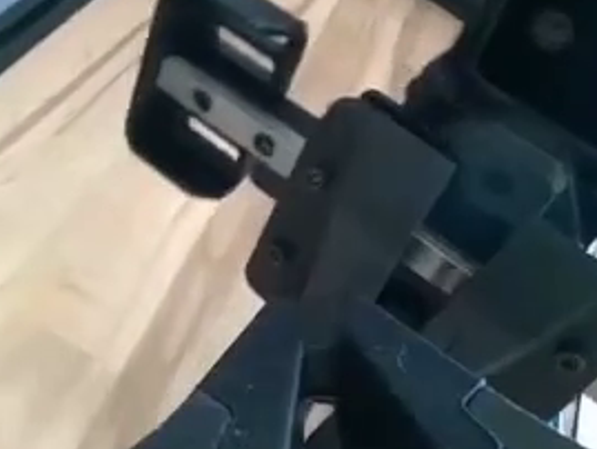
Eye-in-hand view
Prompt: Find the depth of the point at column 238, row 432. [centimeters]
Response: In camera coordinates, the point at column 238, row 432 has a depth of 6.4 centimeters.

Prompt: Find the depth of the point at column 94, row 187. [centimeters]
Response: In camera coordinates, the point at column 94, row 187 has a depth of 25.9 centimeters.

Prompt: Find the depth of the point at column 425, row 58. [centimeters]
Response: In camera coordinates, the point at column 425, row 58 has a depth of 44.8 centimeters.

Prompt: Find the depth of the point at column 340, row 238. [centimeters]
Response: In camera coordinates, the point at column 340, row 238 has a depth of 15.0 centimeters.

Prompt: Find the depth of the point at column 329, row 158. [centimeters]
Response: In camera coordinates, the point at column 329, row 158 has a depth of 15.6 centimeters.

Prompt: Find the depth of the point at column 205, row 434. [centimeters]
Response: In camera coordinates, the point at column 205, row 434 has a depth of 6.3 centimeters.

